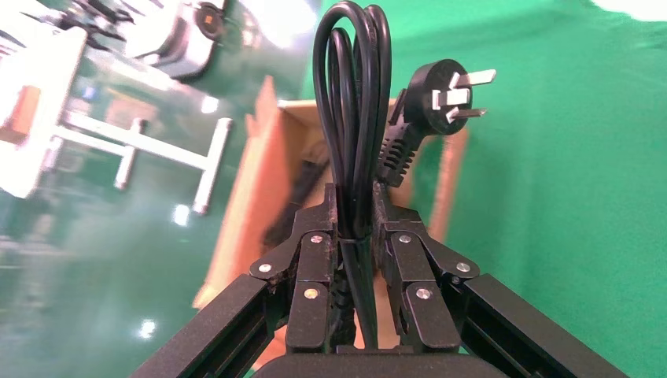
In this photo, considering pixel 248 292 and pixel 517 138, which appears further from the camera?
pixel 517 138

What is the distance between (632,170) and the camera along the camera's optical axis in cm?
22.5

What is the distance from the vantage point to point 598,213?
0.761 feet

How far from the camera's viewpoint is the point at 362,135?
0.144 metres

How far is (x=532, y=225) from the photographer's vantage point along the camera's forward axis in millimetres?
254

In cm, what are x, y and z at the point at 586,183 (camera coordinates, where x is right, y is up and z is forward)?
(17.7, 0.7, 23.8)

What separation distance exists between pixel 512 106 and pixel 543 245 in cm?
11.2

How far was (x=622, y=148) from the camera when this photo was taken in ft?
0.752

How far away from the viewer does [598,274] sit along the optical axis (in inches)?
8.92

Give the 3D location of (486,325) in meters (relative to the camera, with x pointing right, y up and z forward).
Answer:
(0.043, -0.038, 0.097)

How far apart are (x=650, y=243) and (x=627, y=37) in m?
0.142

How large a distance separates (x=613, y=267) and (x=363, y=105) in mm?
208

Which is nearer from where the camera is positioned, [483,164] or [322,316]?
[322,316]

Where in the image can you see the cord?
(351, 119)

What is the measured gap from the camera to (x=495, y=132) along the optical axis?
28.0 centimetres

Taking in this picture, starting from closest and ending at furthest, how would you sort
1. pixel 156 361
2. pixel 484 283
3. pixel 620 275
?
pixel 156 361 → pixel 484 283 → pixel 620 275

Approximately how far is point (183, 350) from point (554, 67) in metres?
0.304

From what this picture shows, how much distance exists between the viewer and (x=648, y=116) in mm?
224
